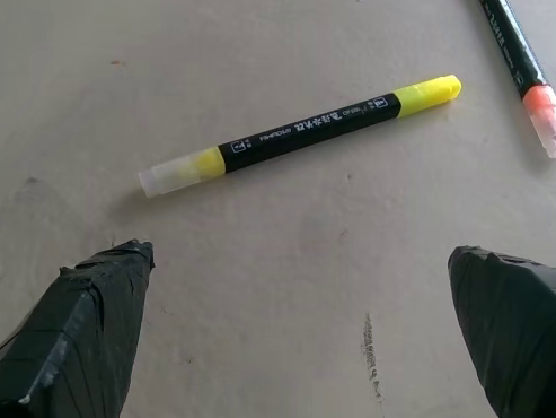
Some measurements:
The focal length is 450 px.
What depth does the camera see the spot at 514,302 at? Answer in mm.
About 78 mm.
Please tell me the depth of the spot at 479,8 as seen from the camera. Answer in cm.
About 23.4 cm.
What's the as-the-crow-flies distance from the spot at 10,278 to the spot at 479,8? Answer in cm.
About 24.7 cm.
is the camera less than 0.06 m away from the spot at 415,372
No.
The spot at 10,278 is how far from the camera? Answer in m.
About 0.141 m.
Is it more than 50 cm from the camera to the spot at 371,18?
No.
